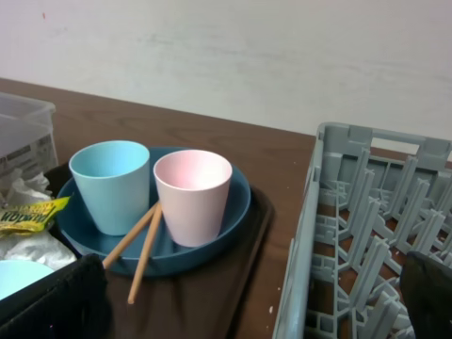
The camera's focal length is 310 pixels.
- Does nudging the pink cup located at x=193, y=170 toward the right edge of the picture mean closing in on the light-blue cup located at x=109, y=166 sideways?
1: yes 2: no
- 2
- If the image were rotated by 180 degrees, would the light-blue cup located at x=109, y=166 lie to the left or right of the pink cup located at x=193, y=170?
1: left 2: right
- 2
